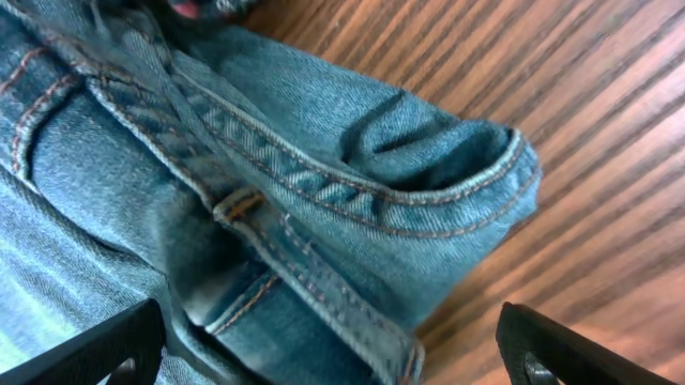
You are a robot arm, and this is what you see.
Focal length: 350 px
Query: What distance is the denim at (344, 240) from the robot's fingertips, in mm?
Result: ~24 millimetres
